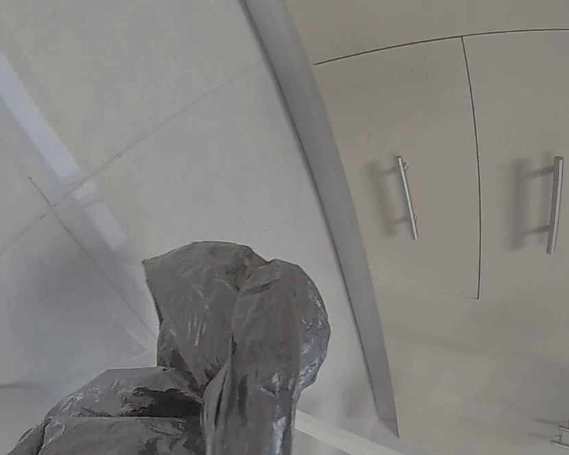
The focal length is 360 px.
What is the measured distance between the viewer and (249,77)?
597 millimetres

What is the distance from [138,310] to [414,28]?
514 mm

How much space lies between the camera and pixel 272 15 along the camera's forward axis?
573mm

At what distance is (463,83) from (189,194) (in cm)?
39.9

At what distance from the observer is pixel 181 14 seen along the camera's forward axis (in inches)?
18.95

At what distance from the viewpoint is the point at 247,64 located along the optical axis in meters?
0.593

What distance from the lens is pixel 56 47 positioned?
343 millimetres

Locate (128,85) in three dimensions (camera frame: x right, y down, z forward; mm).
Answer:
(-189, -188, 420)

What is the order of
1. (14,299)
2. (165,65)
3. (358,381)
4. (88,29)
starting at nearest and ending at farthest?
(14,299) → (88,29) → (165,65) → (358,381)

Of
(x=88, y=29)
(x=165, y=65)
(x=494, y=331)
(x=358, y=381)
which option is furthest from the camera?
(x=358, y=381)

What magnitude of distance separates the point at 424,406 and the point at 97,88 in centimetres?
109.5

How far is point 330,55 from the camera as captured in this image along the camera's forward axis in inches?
20.50

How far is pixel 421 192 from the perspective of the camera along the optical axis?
22.83 inches

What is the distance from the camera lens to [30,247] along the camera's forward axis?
324mm

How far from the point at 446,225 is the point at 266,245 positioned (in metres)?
0.313

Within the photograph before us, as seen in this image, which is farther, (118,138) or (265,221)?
(265,221)

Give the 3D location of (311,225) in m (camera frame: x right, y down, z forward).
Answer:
(0.057, -0.005, 0.763)

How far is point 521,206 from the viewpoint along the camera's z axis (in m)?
0.495

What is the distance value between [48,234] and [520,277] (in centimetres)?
70.1

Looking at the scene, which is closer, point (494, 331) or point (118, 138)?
point (118, 138)

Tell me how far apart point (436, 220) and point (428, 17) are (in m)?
0.312

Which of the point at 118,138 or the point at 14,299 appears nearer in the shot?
the point at 14,299

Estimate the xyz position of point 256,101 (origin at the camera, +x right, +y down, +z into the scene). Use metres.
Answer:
(-0.044, -0.219, 0.613)
